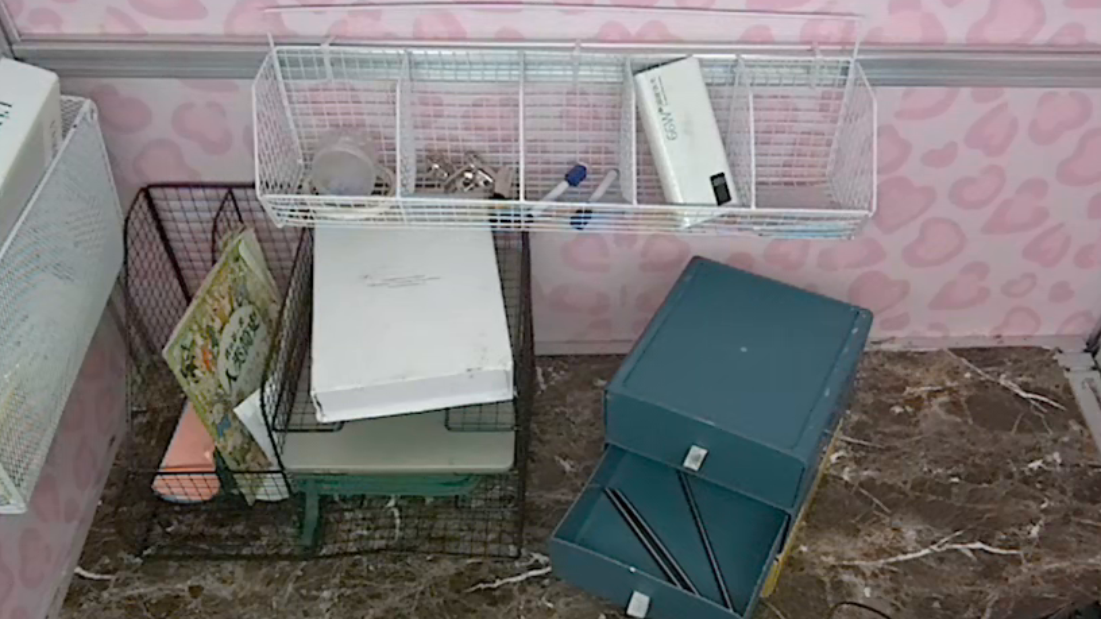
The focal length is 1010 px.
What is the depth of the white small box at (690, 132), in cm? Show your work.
Real size ~ 13.8 cm
Edges: (665, 60), (715, 205)
Size in the image = sqrt((715 - 665)**2 + (205 - 60)**2) = 153 px
Depth = focal length * real size / size in the image = 1010 * 13.8 / 153 = 91.1 cm
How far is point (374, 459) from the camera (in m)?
0.91
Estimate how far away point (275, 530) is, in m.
1.07
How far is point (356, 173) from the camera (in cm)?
97.9
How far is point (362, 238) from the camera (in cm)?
100.0
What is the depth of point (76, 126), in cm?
88.2
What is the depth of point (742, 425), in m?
0.86
